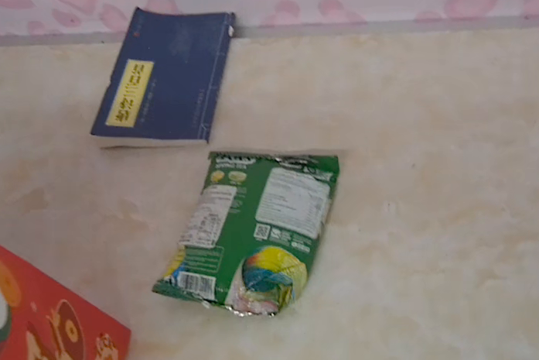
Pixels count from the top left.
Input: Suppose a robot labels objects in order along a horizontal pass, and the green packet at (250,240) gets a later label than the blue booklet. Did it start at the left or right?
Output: Left
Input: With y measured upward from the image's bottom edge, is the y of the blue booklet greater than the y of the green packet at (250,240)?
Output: Yes
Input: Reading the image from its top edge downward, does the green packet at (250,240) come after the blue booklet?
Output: Yes
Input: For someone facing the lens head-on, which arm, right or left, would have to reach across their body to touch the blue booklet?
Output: Left
